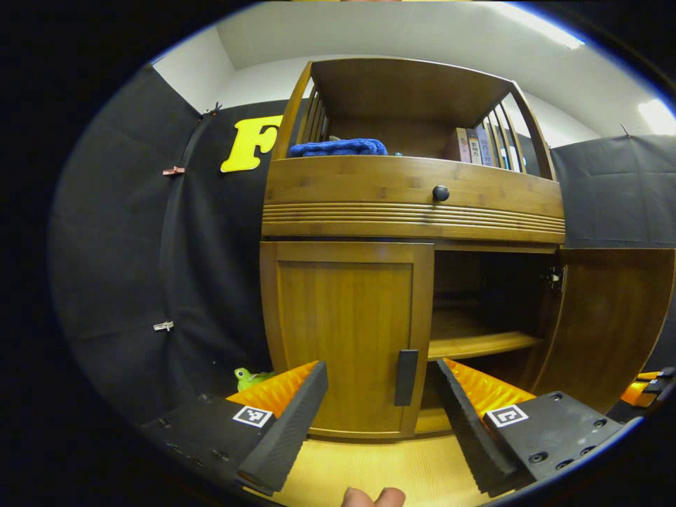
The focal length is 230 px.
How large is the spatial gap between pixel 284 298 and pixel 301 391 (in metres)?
0.262

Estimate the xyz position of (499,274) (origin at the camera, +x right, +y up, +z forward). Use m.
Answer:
(0.452, -0.067, 0.514)

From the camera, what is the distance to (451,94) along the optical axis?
0.470 m

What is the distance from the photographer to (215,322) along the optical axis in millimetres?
809

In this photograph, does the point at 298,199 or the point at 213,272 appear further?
the point at 213,272

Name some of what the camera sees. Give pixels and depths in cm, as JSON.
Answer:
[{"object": "drawer knob", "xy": [439, 192], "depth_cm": 29.3}, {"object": "blue towel", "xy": [335, 148], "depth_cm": 39.0}, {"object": "wooden shoe cabinet", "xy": [409, 204], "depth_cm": 32.2}, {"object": "shelf", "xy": [477, 346], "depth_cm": 35.0}]

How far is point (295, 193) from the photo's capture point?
34.9cm

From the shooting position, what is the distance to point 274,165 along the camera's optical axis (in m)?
0.357

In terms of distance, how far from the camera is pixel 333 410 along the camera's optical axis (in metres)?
0.360

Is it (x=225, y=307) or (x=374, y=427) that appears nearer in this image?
(x=374, y=427)

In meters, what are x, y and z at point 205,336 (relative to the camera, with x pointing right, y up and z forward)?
(-0.597, -0.397, 0.801)

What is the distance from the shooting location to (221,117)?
0.810m

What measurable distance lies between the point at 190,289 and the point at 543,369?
3.878ft

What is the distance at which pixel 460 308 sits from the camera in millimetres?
627

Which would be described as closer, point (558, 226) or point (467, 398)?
point (467, 398)

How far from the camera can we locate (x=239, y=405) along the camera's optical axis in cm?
7.8

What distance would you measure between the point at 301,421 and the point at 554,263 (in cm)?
49.3

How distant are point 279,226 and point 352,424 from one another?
0.485 metres
